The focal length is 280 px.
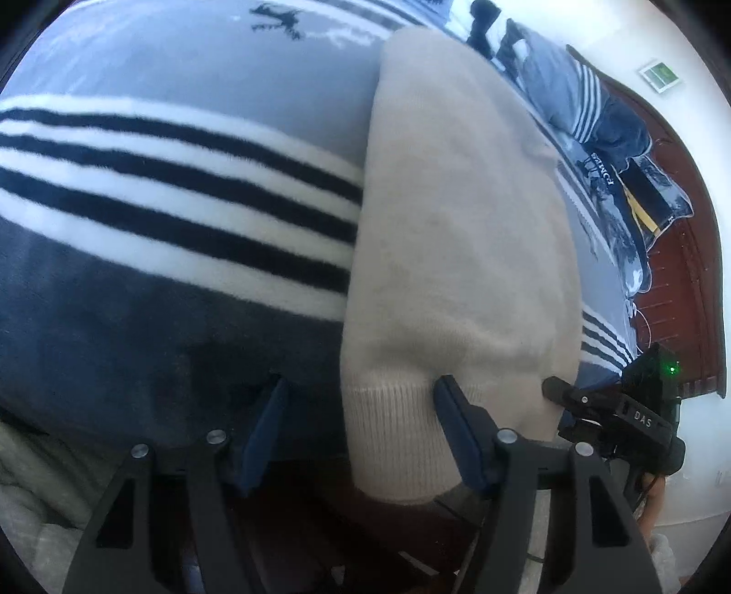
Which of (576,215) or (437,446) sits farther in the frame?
(576,215)

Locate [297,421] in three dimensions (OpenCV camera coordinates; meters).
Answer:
(-0.028, 0.049, 0.113)

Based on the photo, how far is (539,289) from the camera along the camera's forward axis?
17.3 centimetres

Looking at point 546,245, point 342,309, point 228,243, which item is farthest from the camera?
point 546,245

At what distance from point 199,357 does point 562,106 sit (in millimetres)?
1037

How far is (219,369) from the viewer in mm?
98

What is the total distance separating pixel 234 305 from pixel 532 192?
8.94 inches

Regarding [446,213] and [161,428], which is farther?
[446,213]

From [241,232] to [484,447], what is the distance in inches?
4.58

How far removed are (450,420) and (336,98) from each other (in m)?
0.193

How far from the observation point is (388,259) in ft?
0.361

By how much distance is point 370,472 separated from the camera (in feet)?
0.347

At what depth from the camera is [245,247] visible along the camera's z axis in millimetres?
107

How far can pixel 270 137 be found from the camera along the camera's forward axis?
0.120 meters

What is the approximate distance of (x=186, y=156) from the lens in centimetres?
9.8

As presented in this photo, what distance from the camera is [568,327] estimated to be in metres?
0.194

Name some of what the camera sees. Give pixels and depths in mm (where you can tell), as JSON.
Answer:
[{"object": "red-brown headboard", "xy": [685, 274]}, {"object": "striped blanket", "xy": [173, 191], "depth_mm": 93}, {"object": "beige knit sweater", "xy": [456, 256], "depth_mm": 121}]

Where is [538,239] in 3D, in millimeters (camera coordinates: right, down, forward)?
(134, -52, 179)
